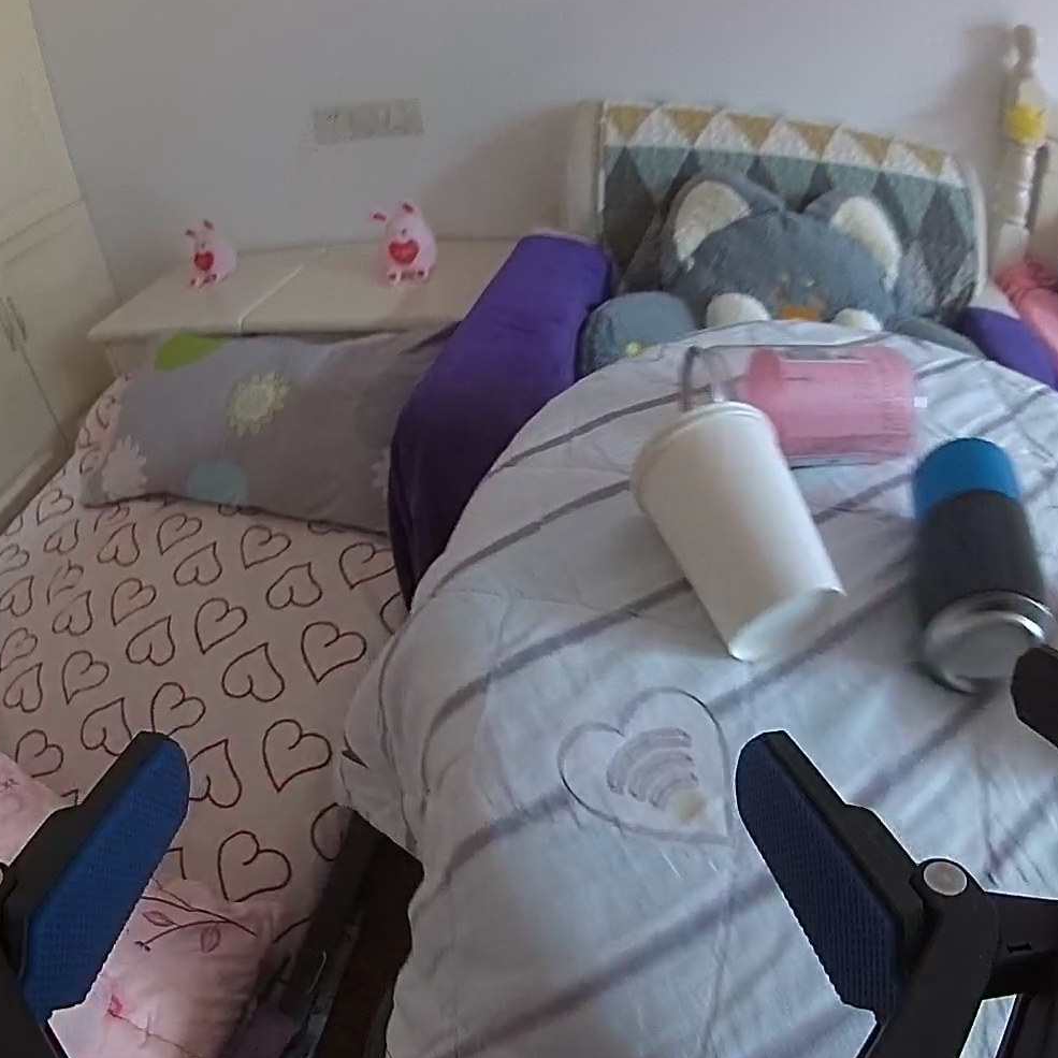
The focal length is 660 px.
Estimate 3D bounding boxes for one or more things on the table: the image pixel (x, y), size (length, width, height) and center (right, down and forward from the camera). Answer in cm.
1. white paper cup: [718, 484]; [8.5, 5.9, 6.5]; [8.4, 0.5, 26.8] cm

